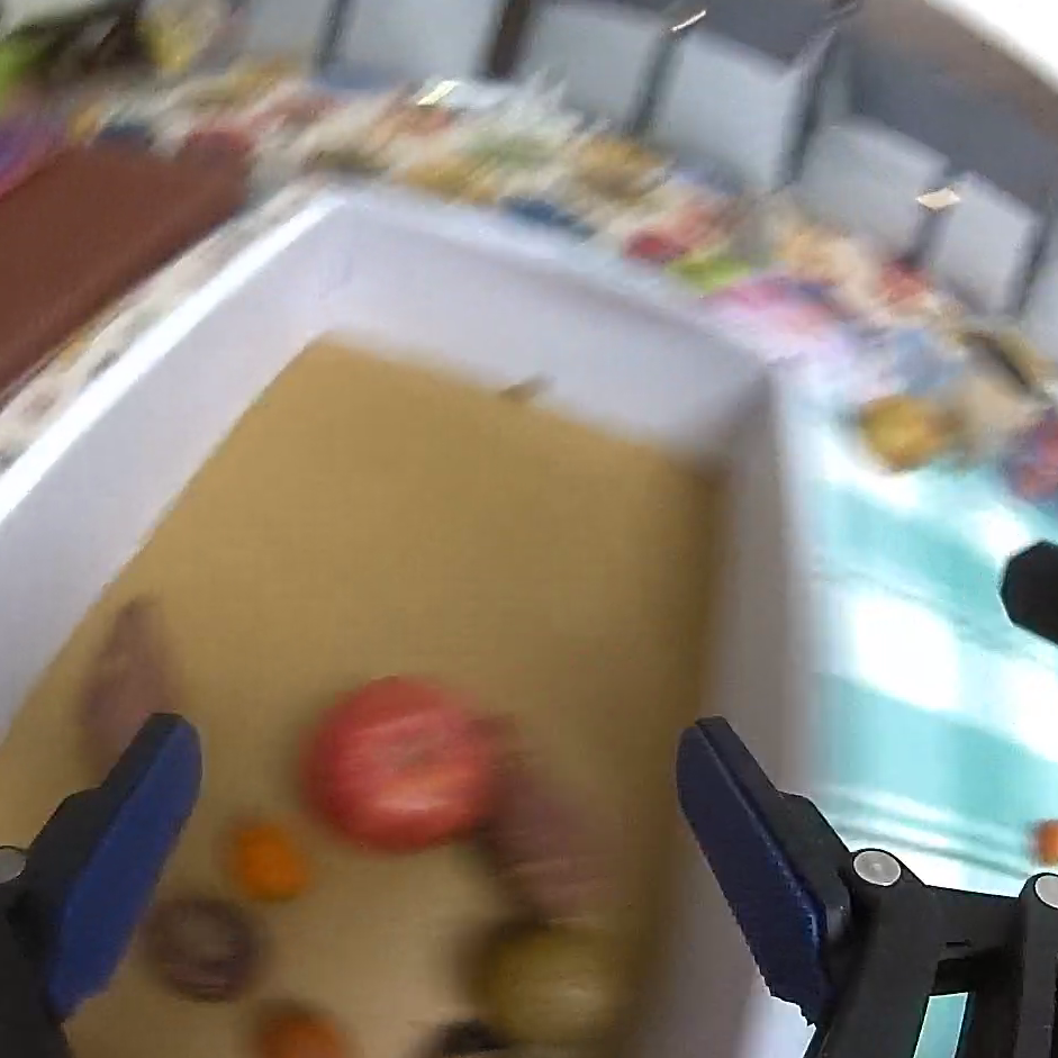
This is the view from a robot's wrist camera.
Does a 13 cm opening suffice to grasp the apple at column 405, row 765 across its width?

Yes.

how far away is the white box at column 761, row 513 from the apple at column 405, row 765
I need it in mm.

roughly 235 mm

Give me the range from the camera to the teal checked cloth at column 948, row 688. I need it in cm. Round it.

The camera is 35 cm from the teal checked cloth at column 948, row 688.

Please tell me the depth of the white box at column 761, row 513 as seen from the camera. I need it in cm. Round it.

Its depth is about 34 cm.

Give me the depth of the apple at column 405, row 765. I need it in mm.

The apple at column 405, row 765 sits about 225 mm away.

